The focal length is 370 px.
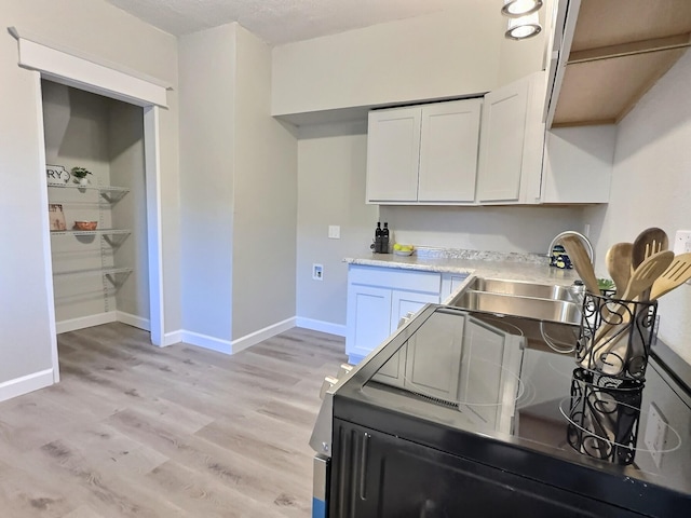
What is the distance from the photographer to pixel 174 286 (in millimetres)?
3314

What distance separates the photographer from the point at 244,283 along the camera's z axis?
10.6ft

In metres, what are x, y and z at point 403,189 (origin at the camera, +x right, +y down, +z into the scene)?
(0.45, -0.55, 2.91)

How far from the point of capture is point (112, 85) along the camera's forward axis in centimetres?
272

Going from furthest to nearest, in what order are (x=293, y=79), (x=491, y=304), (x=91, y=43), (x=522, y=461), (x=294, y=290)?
1. (x=294, y=290)
2. (x=293, y=79)
3. (x=91, y=43)
4. (x=491, y=304)
5. (x=522, y=461)

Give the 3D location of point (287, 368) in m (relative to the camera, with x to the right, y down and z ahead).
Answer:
(-0.46, 0.87, 2.93)

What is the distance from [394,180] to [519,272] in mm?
1154

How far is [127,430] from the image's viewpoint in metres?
2.07

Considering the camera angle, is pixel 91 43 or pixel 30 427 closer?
pixel 30 427

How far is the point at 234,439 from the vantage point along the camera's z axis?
202 cm

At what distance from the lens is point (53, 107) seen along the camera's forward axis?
11.0 feet

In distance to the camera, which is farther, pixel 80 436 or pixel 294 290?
pixel 294 290

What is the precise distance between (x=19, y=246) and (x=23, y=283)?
0.24 m

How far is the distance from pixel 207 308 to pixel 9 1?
235cm

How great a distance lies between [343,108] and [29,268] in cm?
250

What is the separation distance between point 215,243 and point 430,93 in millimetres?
2080

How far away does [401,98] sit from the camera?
9.24 feet

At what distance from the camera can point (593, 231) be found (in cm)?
227

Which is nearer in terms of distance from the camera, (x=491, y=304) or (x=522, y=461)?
(x=522, y=461)

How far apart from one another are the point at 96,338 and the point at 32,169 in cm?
175

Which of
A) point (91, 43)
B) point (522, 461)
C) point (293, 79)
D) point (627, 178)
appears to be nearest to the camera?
point (522, 461)

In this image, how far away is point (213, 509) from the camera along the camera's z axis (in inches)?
61.2

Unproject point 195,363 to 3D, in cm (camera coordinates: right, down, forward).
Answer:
(-120, 84, 298)
